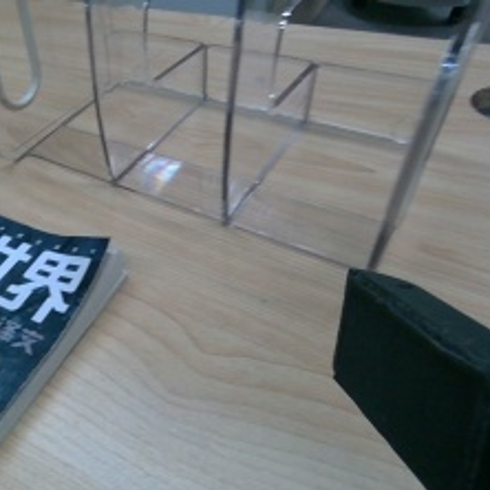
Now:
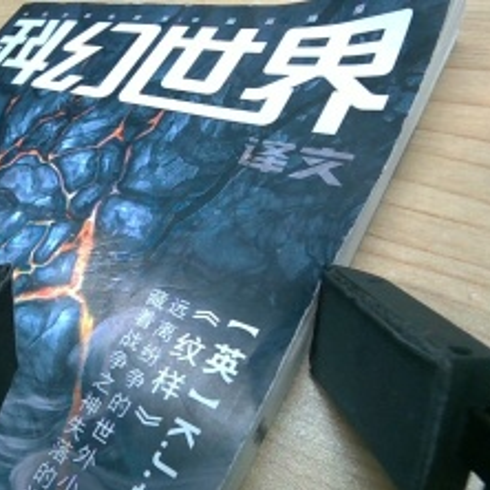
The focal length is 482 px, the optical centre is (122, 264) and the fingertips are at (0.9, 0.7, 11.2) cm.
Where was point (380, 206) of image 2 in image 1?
[59, 368]
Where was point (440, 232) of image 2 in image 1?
[77, 387]
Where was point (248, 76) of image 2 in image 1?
[15, 276]
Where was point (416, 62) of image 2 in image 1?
[83, 289]
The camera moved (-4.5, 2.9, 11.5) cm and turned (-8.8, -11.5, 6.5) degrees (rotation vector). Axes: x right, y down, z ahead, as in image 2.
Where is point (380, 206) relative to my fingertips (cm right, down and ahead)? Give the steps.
In image 1: (59, 368)
Lens distortion: small
With the camera's turn undone = (59, 368) rotated by (8.8, 11.5, -6.5) degrees = (164, 293)
Parallax in x = 164 - 380 = -216 px
Pixels from centre = 164 - 122 = 42 px
Depth = (focal length * move right - pixels from centre * move ahead) / parallax = (482 * (-4.5) - 42 * 11.5) / (-216) = (-2169 - 483) / (-216) = -2652 / (-216) = 12.3 cm
Right of the camera = (x - centre x) * depth / focal length = (380 - 122) * 12.3 / 482 = 6.6 cm
Down from the camera = (y - centre y) * depth / focal length = (206 - 264) * 12.3 / 482 = -1.5 cm
Offset = (right, down, depth) - fingertips = (6.6, -1.5, 12.3) - (0.9, 0.7, 11.2) = (5.7, -2.2, 1.1) cm
Would the fingertips close on that exact spot? no
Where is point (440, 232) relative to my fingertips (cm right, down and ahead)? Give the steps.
In image 1: (77, 387)
Lens distortion: small
With the camera's turn undone = (77, 387) rotated by (8.8, 11.5, -6.5) degrees = (184, 310)
Parallax in x = 184 - 440 = -256 px
Pixels from centre = 184 - 122 = 62 px
Depth = (focal length * move right - pixels from centre * move ahead) / parallax = (482 * (-4.5) - 62 * 11.5) / (-256) = (-2169 - 713) / (-256) = -2882 / (-256) = 11.3 cm
Right of the camera = (x - centre x) * depth / focal length = (440 - 122) * 11.3 / 482 = 7.5 cm
Down from the camera = (y - centre y) * depth / focal length = (232 - 264) * 11.3 / 482 = -0.8 cm
Offset = (right, down, depth) - fingertips = (7.5, -0.8, 11.3) - (0.9, 0.7, 11.2) = (6.6, -1.5, 0.1) cm
Would the fingertips close on that exact spot? no
